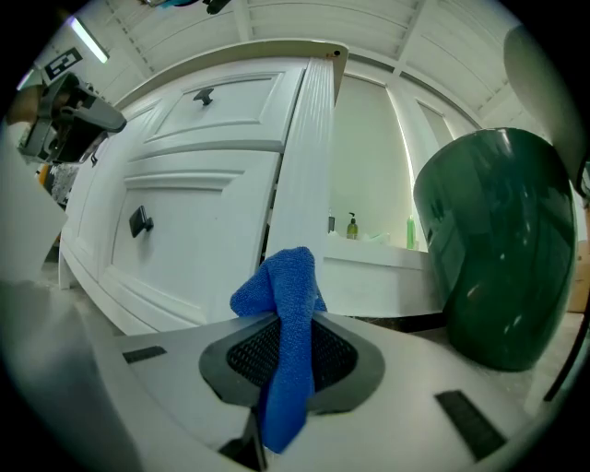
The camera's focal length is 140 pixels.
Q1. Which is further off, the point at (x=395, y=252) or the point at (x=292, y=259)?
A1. Looking at the point at (x=395, y=252) and the point at (x=292, y=259), the one further back is the point at (x=395, y=252).

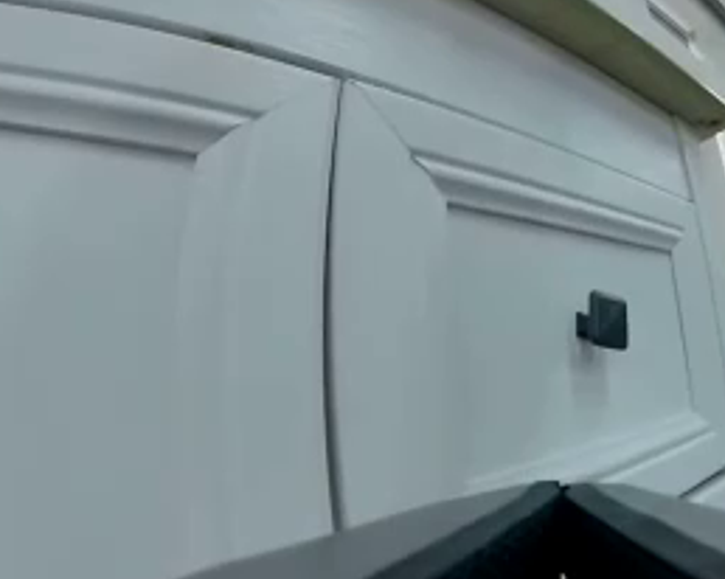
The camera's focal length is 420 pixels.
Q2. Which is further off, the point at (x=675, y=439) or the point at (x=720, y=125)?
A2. Looking at the point at (x=675, y=439) and the point at (x=720, y=125), the one further back is the point at (x=720, y=125).

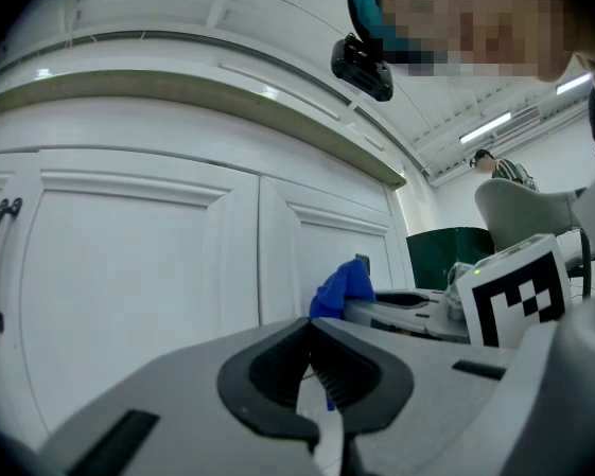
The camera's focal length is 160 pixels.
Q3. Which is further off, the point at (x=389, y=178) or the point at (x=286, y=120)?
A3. Looking at the point at (x=389, y=178) and the point at (x=286, y=120), the one further back is the point at (x=389, y=178).

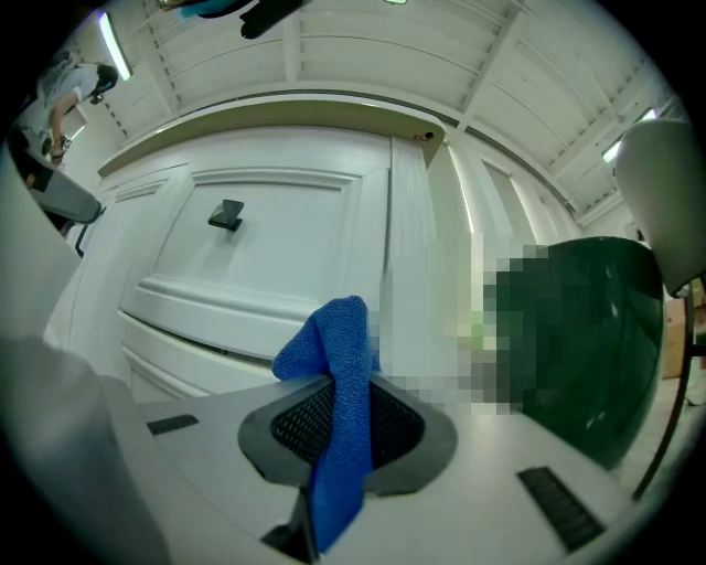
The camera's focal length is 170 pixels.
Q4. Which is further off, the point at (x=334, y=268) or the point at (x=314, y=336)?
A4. Looking at the point at (x=334, y=268) and the point at (x=314, y=336), the one further back is the point at (x=334, y=268).

